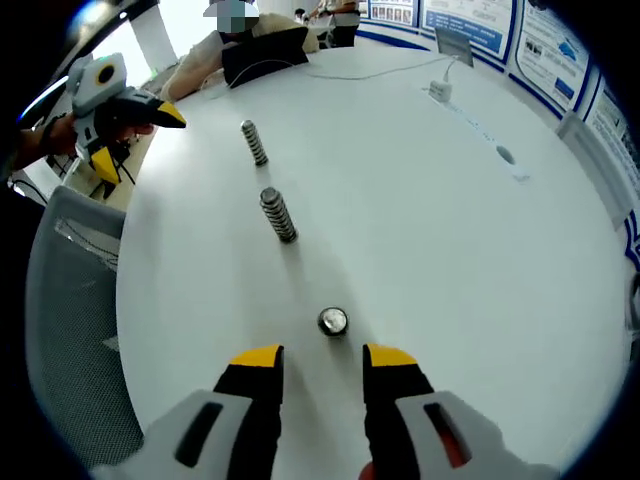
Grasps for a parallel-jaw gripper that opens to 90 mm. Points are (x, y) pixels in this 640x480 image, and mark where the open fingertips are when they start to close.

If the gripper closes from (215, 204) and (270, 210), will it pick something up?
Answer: No

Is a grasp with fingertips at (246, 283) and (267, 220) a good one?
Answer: No

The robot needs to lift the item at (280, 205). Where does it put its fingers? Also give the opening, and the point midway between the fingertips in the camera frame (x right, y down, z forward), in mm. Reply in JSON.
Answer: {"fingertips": [[275, 239], [286, 201]], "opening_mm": 33, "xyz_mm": [-32, -21, 152]}

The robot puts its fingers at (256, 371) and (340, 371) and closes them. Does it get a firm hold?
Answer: No

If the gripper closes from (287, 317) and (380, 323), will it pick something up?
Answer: Yes

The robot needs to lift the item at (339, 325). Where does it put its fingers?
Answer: [[306, 337], [359, 309]]

